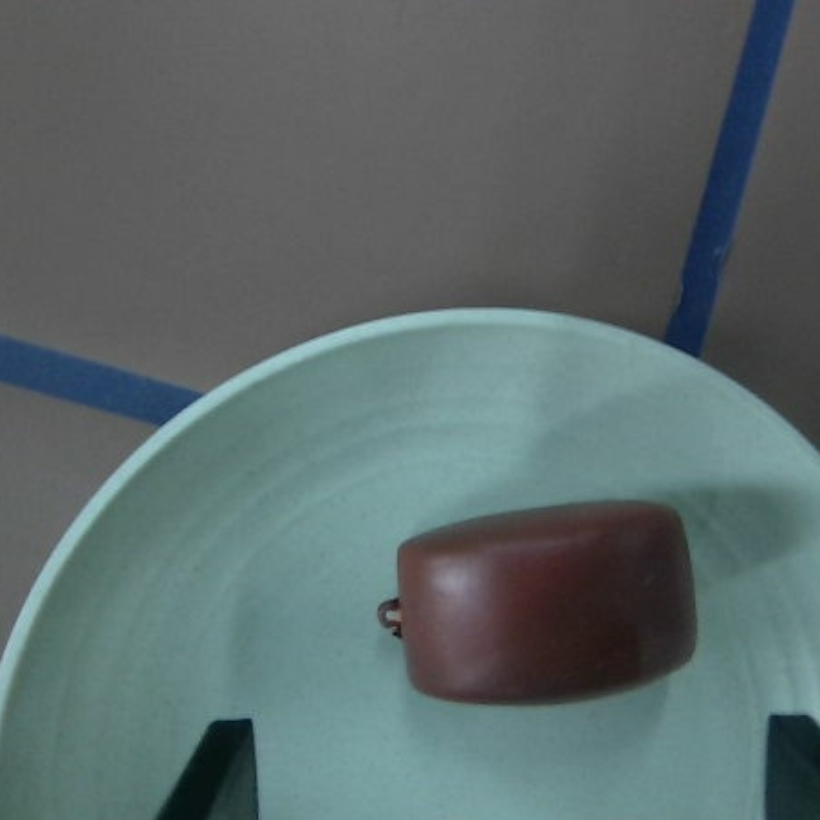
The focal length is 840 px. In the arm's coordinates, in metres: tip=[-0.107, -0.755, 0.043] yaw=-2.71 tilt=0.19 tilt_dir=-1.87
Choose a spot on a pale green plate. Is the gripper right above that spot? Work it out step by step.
Pale green plate: pixel (215, 586)
Spot straight below the gripper: (479, 695)
Error right in the picture ≈ -0.057 m
Error up in the picture ≈ 0.026 m
Picture right, in the arm's axes = (cos(yaw), sin(yaw)) = (cos(-2.71), sin(-2.71)) = (-0.908, -0.418)
Picture up, in the arm's axes = (-sin(yaw), cos(yaw)) = (0.418, -0.908)
Move = error right × picture right + error up × picture up = -0.057 × (-0.908, -0.418) + 0.026 × (0.418, -0.908) = (0.063, 0.000) m
New position = tip + move = (-0.107, -0.755) + (0.063, 0.000) = (-0.044, -0.755) m
Distance to move = √(0.063² + 0.000²) = 0.063 m
Lined up (within 0.02 m)? 0.063 ≥ 0.02, so no
